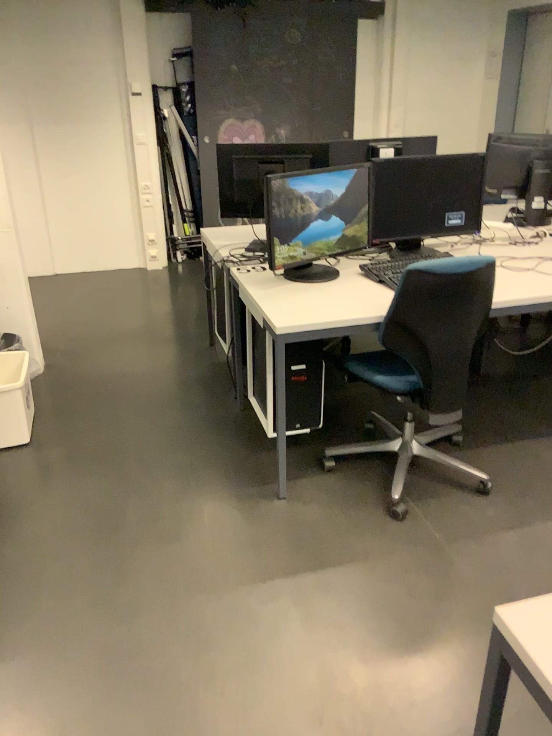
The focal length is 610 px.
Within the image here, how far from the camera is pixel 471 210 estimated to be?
2.83m

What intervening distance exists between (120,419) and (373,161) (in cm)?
169

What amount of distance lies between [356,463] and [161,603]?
1.06 m

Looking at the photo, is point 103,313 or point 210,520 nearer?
point 210,520

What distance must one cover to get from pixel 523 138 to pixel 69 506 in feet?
9.96

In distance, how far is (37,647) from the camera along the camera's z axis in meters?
1.78

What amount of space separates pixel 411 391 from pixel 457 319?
34 cm

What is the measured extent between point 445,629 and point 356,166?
189cm

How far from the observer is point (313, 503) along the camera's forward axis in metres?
2.37

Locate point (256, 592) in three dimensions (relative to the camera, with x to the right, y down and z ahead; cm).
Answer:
(-6, 75, 197)

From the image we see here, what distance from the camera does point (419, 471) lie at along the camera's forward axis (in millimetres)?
2568

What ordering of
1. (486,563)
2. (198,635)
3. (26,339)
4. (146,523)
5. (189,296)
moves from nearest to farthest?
(198,635)
(486,563)
(146,523)
(26,339)
(189,296)

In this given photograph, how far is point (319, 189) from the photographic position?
254 centimetres

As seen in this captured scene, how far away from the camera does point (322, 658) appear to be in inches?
68.1

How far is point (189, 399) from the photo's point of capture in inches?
125

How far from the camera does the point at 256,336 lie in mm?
2623

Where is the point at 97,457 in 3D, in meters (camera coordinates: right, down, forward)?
(-0.78, 0.43, 2.69)

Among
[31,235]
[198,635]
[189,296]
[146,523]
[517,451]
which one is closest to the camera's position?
[198,635]

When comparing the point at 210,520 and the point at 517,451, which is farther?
the point at 517,451

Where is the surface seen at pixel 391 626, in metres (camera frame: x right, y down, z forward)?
(0.35, 0.80, 1.83)

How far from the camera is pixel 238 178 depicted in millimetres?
3043

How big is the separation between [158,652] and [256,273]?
1572 millimetres

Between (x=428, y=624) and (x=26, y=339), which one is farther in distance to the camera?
(x=26, y=339)
